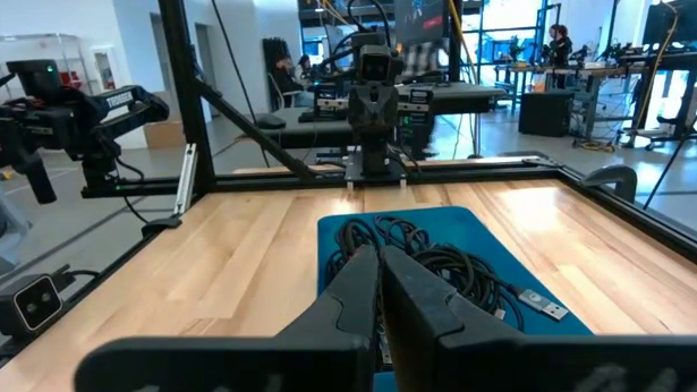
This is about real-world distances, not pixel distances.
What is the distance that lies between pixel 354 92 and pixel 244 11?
5.62 m

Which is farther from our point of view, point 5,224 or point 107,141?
point 5,224

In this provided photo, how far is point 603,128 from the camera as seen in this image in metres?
4.63

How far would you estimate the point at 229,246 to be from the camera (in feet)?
1.79

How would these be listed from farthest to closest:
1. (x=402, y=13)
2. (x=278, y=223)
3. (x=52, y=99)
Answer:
1. (x=402, y=13)
2. (x=52, y=99)
3. (x=278, y=223)

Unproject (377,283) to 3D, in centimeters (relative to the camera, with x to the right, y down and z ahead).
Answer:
(0.7, 2.0, 8.2)

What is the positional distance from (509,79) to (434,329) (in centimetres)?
592.5

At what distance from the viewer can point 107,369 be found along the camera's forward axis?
0.04 meters

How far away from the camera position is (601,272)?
42.9 cm

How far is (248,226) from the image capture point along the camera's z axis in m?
0.61

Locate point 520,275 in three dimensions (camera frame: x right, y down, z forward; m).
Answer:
(0.147, 0.068, 0.314)

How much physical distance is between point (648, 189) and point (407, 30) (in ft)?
9.44

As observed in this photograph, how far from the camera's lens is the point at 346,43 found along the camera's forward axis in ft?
2.31

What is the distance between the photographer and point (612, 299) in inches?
15.05

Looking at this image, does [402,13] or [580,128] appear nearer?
[402,13]

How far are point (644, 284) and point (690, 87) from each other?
4.73 m

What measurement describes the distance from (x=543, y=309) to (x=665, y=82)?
520.8cm

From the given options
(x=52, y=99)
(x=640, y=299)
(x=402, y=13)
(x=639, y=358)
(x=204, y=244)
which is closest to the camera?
(x=639, y=358)

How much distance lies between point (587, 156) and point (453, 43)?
11.121 ft

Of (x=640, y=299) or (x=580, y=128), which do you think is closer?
(x=640, y=299)

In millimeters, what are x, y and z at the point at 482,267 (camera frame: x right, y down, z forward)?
(112, 60, 307)

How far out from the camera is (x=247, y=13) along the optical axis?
532.7 cm

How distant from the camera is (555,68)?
4.57 metres
